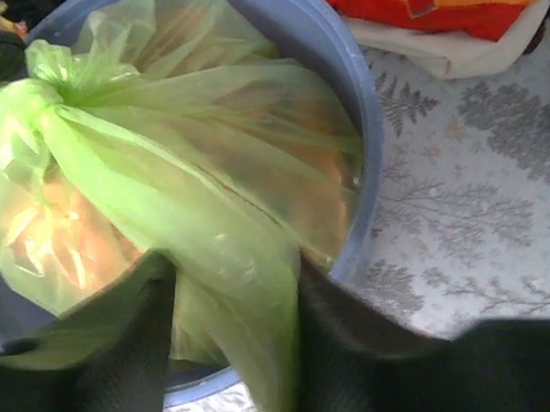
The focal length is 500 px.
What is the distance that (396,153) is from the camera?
0.502m

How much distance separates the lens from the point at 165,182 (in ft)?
0.483

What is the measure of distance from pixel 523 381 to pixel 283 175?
0.180 metres

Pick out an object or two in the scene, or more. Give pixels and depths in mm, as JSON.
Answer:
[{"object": "knot", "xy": [50, 80], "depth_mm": 204}, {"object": "bag", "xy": [249, 259], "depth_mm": 131}]

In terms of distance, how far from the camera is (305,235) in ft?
0.691

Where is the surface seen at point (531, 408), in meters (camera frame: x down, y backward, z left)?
(0.013, -0.034, -0.016)

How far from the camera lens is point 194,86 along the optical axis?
0.221 metres

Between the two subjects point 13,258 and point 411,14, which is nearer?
point 13,258

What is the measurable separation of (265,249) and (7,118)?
136mm

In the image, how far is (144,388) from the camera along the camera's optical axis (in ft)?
0.310

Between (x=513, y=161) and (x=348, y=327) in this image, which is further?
(x=513, y=161)

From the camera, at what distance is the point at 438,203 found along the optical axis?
48.0 centimetres

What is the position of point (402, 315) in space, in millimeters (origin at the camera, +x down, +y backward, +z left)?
(97, -462, -113)

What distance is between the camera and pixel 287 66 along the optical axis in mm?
249

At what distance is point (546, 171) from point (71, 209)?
419mm

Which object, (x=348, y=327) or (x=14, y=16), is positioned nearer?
(x=348, y=327)

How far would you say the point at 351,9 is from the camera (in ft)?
1.635

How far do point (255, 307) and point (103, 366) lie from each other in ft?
0.217
